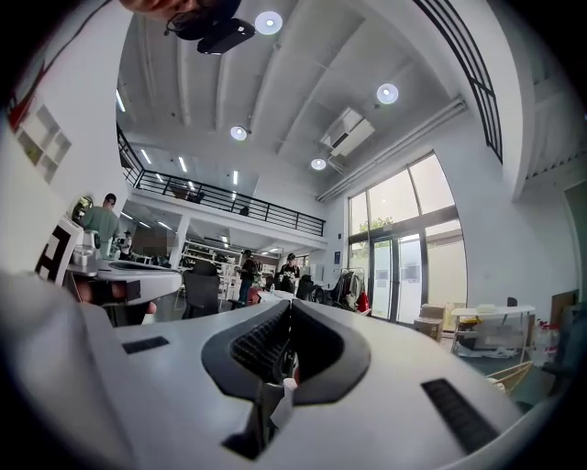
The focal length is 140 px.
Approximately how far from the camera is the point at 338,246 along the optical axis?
5.323m

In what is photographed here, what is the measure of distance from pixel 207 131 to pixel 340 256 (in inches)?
314.08

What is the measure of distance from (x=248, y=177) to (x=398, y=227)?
685.4cm

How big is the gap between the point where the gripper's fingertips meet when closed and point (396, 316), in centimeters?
465.7

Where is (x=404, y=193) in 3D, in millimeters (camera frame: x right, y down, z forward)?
(3368, -1270, 3517)

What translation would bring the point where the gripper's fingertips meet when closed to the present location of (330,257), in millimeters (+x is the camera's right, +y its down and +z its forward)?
(1519, 897, 5501)

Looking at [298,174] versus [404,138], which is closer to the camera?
[404,138]

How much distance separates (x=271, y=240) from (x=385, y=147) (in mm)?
5672

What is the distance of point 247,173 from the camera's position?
5867 mm

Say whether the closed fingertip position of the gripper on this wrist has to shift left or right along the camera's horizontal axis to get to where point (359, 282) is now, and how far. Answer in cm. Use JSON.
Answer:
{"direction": "right", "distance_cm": 203.1}

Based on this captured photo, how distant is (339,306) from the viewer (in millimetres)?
4302

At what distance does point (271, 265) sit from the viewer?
371.23 inches

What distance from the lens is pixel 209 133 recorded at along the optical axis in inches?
193.16

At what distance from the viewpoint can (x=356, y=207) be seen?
17.377ft

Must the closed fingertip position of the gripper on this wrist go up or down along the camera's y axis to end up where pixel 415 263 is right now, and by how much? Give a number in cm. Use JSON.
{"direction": "down", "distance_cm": 72.5}

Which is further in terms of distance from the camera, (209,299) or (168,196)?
(168,196)

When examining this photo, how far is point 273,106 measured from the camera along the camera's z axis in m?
3.799

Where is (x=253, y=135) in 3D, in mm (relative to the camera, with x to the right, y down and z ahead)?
(-1732, -4240, 5072)

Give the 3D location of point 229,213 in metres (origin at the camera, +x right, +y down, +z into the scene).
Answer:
(-2.205, -0.726, 4.475)

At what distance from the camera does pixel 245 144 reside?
553.7 centimetres

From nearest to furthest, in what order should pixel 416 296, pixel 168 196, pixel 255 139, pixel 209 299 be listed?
1. pixel 209 299
2. pixel 416 296
3. pixel 168 196
4. pixel 255 139

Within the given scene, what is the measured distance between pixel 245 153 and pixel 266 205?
8.759 ft

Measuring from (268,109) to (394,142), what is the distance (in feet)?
14.329

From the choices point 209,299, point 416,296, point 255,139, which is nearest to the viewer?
point 209,299

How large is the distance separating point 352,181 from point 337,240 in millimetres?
2427

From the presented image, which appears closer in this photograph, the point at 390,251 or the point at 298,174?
the point at 390,251

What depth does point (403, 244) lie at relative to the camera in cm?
340.0
